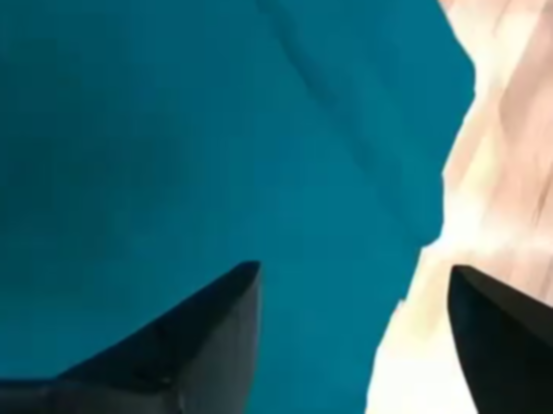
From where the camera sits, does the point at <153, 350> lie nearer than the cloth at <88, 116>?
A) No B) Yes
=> B
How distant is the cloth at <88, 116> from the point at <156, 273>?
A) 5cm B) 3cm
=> A
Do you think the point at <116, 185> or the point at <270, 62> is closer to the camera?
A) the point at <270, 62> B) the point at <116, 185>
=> B
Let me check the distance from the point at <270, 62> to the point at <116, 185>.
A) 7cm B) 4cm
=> A
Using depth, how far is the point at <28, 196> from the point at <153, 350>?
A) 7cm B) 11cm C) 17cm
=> A
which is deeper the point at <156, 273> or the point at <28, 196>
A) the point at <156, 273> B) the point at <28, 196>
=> A
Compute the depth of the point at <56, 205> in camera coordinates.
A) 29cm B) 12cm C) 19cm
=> B
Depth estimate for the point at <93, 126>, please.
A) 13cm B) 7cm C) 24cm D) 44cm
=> A
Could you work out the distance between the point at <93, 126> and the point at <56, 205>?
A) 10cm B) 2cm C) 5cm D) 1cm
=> B
